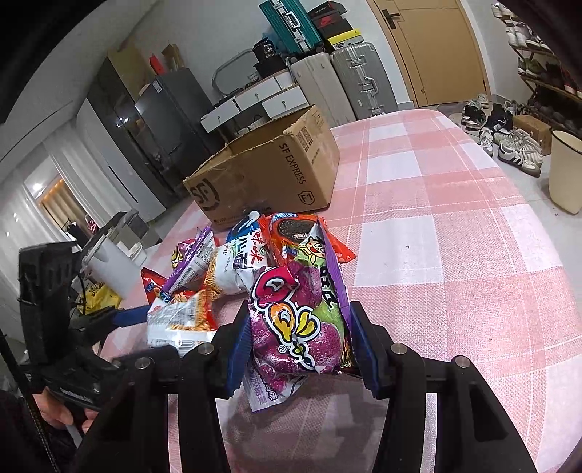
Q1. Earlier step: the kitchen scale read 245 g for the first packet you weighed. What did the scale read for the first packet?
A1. 245 g

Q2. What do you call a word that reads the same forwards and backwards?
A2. It is called a palindrome.

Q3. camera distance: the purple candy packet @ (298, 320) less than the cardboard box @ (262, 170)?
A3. yes

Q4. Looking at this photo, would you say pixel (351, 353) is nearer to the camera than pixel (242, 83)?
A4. yes

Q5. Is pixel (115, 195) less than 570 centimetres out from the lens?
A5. yes

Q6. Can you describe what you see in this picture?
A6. A black gripper is over a pile of colorful snack packets on a pink and white checked tablecloth, with an open cardboard box behind them and suitcases, shelves of shoes and a door in the background.

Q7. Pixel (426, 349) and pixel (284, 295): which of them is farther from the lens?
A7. pixel (426, 349)

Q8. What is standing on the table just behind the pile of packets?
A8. It is an open brown cardboard box.

